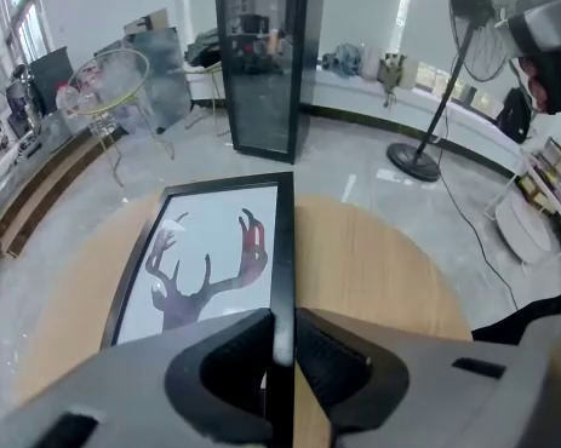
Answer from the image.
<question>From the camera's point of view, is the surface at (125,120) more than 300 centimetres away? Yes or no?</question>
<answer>No</answer>
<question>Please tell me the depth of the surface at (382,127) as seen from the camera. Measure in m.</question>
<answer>Roughly 1.385 metres</answer>
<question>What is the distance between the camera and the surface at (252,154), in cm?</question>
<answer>Roughly 106.9 centimetres</answer>
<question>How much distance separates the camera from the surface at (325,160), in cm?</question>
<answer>Roughly 108.8 centimetres</answer>
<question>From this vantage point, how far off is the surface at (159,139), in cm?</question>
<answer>Roughly 125.1 centimetres</answer>
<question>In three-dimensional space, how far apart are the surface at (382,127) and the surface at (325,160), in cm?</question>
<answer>Roughly 82.6 centimetres</answer>
